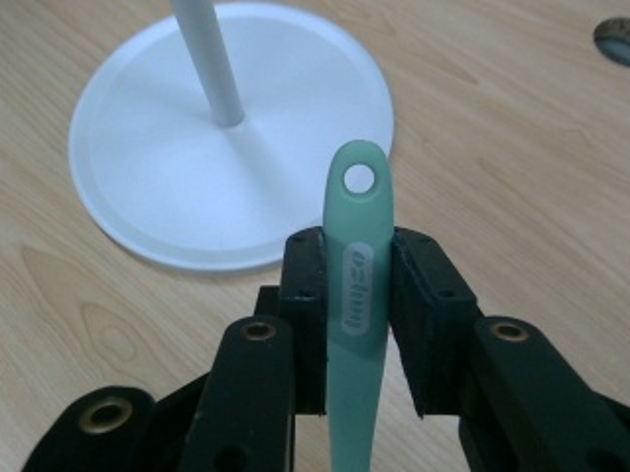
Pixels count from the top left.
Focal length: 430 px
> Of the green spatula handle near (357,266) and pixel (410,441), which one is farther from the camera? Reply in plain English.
Looking at pixel (410,441) and the green spatula handle near (357,266), the one further back is pixel (410,441).
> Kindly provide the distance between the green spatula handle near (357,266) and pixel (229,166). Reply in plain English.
The direct distance between the green spatula handle near (357,266) and pixel (229,166) works out to 18.0 centimeters.
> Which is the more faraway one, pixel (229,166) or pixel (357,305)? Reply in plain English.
When pixel (229,166) and pixel (357,305) are compared by camera distance, the farther is pixel (229,166).
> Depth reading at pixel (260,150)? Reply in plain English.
The depth at pixel (260,150) is 26.7 centimeters.
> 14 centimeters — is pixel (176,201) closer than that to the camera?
no
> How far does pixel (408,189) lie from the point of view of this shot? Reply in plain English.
Pixel (408,189) lies at roughly 26.3 centimeters from the camera.
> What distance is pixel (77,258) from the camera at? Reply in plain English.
The distance between the lens and pixel (77,258) is 25.3 centimeters.
